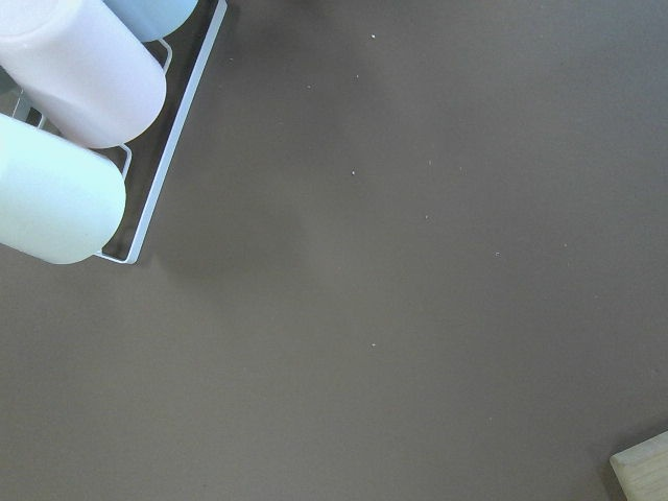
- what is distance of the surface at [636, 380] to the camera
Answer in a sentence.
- The distance between the lens and the surface at [636, 380] is 0.362 m.
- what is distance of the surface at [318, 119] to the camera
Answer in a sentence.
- The distance between the lens and the surface at [318, 119] is 0.390 m.
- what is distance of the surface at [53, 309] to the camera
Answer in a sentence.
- The distance between the lens and the surface at [53, 309] is 0.395 m.
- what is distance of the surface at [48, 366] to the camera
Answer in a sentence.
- The distance between the lens and the surface at [48, 366] is 0.392 m.
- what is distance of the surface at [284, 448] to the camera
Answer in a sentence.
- The distance between the lens and the surface at [284, 448] is 0.376 m.
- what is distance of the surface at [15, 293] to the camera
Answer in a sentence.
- The distance between the lens and the surface at [15, 293] is 0.398 m.
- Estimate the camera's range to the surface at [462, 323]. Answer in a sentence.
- Seen from the camera, the surface at [462, 323] lies at a depth of 0.373 m.
